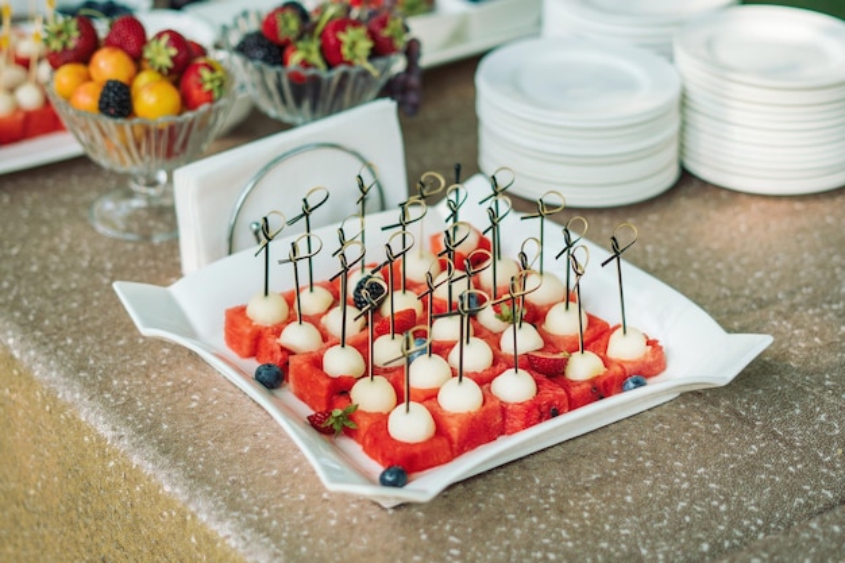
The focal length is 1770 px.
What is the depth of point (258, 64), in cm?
126.7
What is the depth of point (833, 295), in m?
1.175
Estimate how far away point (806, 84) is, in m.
1.227
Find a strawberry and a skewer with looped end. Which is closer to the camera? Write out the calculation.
Strawberry: at (70, 41), depth ≈ 121.3 cm
Skewer with looped end: at (618, 259), depth ≈ 105.7 cm
Compare the depths: 105.7 < 121.3
Answer: skewer with looped end
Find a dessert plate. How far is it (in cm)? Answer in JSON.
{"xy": [346, 457], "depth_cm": 99.1}
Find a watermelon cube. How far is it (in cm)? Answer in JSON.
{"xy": [405, 450], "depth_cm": 96.9}
